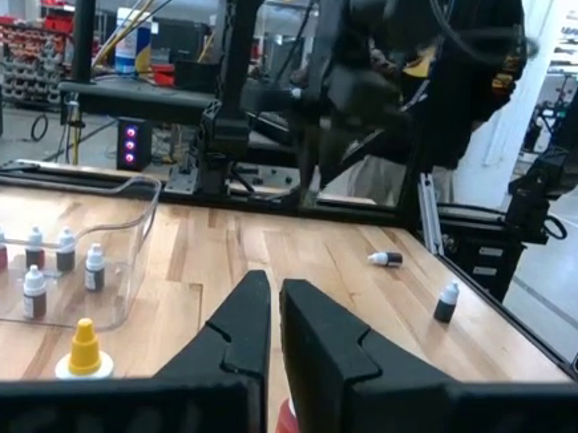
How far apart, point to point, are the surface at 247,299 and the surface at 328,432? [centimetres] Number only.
2.9
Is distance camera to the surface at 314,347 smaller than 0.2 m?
yes
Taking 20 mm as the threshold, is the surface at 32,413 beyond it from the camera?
yes
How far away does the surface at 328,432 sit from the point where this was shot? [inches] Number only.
2.7
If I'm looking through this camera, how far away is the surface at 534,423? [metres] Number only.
0.038
